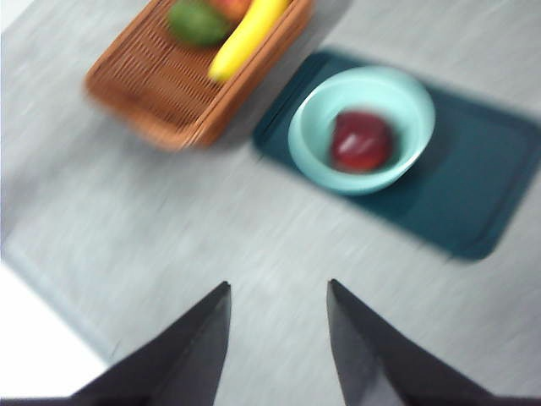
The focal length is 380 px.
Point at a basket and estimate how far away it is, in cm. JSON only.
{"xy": [149, 78], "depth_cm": 49.8}
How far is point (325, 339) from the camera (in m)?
0.335
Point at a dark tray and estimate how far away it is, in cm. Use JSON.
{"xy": [457, 198], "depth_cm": 35.2}
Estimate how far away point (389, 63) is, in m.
0.432
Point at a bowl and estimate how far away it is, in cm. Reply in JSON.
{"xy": [385, 92], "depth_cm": 36.8}
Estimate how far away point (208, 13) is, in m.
0.451
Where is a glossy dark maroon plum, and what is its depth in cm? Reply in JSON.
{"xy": [361, 147], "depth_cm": 34.4}
